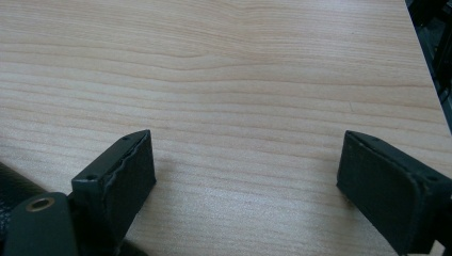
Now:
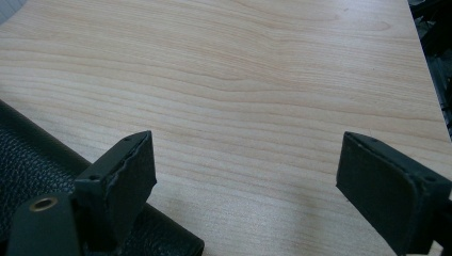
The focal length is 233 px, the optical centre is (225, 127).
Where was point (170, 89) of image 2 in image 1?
[116, 72]
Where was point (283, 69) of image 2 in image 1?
[249, 41]
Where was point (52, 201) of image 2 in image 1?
on the gripper
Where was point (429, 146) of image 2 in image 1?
[417, 116]
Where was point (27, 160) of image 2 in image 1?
out of view
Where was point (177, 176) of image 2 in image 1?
hidden
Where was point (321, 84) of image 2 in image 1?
[293, 54]
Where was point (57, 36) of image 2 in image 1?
out of view
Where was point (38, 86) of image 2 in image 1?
out of view
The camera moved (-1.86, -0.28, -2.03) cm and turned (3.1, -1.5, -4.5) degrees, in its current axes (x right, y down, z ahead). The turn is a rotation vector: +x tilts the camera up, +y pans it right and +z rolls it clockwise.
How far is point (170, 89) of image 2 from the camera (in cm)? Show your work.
Match in image 1: (116, 72)
Lens distortion: small
Corrected for the turn = (116, 72) rotated by (-3.1, 1.5, 4.5) degrees = (129, 78)
Shift in x = 129 - 170 = -41 px
Pixels from centre = 129 - 225 = -96 px
Depth = (focal length × move right - pixels from centre × move ahead) / shift = (233 × (-1.86) - (-96) × (-2.03)) / (-41) = (-433.38 - 194.88) / (-41) = -628.26 / (-41) = 15.3 cm
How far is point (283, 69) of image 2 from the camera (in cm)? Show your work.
Match in image 1: (249, 41)
Lens distortion: small
Corrected for the turn = (249, 41) rotated by (-3.1, 1.5, 4.5) degrees = (261, 57)
Shift in x = 261 - 283 = -22 px
Pixels from centre = 261 - 225 = 36 px
Depth = (focal length × move right - pixels from centre × move ahead) / shift = (233 × (-1.86) - 36 × (-2.03)) / (-22) = (-433.38 - (-73.08)) / (-22) = -360.3 / (-22) = 16.4 cm
